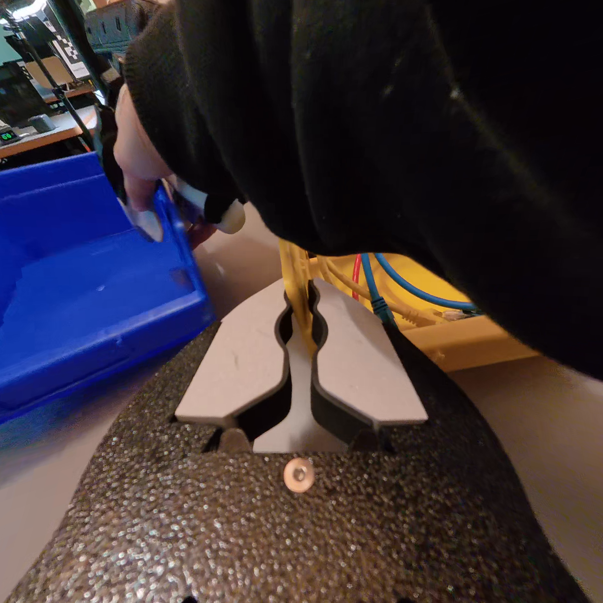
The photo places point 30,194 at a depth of 310 mm.
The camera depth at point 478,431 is 60 mm.
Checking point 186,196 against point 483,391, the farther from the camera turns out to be point 186,196.
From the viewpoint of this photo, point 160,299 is 266 mm away.
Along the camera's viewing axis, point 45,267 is 330 mm out.
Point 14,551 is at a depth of 144 mm.
